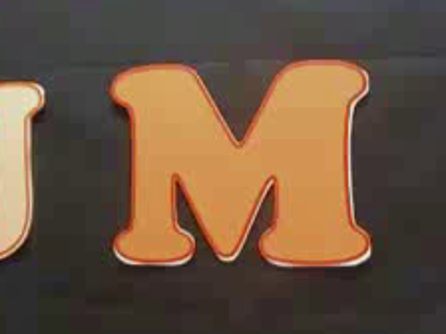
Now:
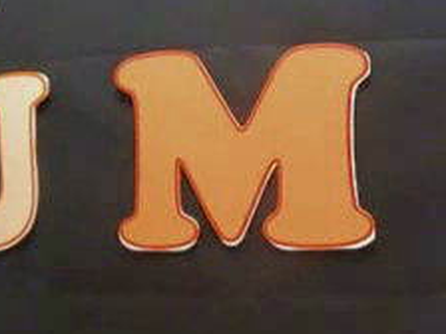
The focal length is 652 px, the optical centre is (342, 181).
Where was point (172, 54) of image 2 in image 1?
[169, 68]
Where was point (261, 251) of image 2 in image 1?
[257, 267]
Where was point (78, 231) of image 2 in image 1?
[73, 244]
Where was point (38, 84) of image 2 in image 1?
[33, 95]
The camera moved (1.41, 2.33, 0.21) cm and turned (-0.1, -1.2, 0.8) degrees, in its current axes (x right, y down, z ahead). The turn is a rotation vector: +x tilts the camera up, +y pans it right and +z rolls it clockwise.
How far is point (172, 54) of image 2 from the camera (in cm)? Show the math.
Match in image 1: (169, 68)
Lens distortion: too large to triangulate
Depth: about 86.8 cm
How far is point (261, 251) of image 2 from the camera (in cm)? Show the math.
Match in image 1: (257, 267)
Lens distortion: too large to triangulate
Depth: about 85.4 cm
